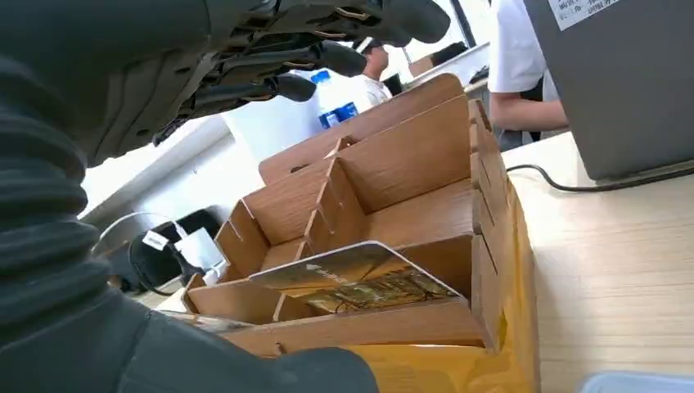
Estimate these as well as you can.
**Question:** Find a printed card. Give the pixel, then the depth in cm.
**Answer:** (x=351, y=274), 11.6 centimetres

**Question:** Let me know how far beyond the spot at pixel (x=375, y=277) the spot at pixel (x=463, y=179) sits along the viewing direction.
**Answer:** 12.2 centimetres

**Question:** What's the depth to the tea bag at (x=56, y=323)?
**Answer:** not found

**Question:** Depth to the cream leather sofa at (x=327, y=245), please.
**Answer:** not in this picture

